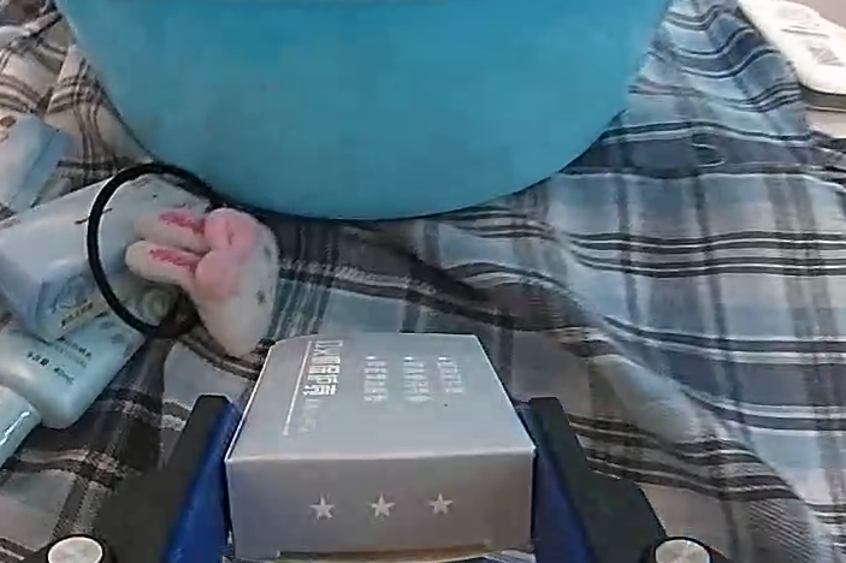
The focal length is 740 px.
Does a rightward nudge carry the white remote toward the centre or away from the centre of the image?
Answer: away from the centre
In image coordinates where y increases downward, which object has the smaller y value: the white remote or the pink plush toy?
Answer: the white remote
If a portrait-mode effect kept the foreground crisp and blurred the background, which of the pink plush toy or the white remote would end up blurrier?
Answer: the white remote
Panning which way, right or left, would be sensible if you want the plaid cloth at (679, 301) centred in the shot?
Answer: right
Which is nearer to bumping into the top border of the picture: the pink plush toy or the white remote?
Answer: the white remote
